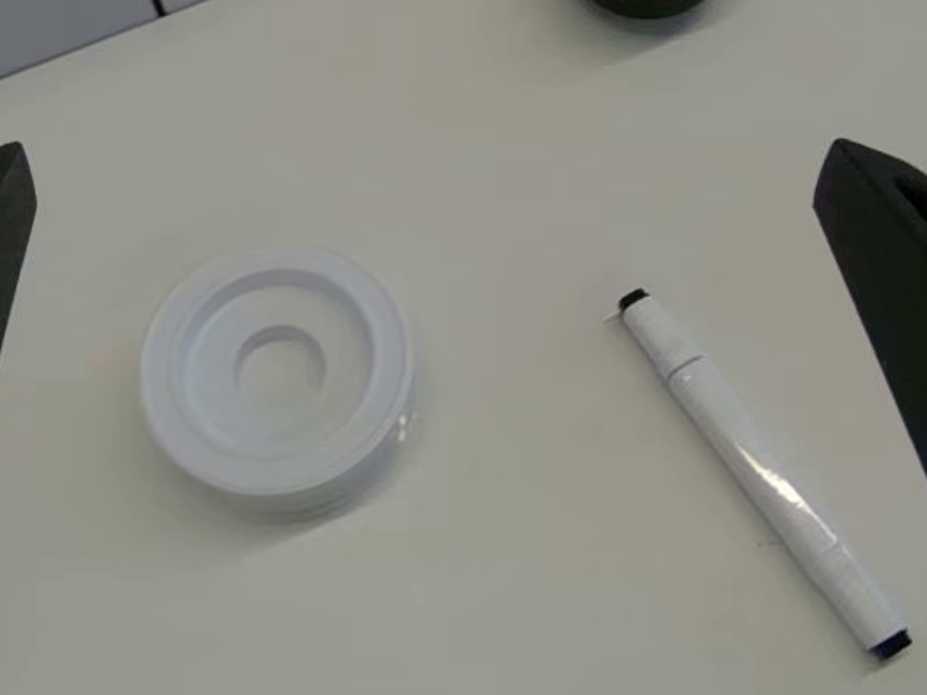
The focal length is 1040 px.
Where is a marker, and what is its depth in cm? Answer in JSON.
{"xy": [692, 379], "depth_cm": 39.8}
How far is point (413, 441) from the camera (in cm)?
41.0
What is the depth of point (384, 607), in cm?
37.7
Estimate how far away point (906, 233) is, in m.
0.103
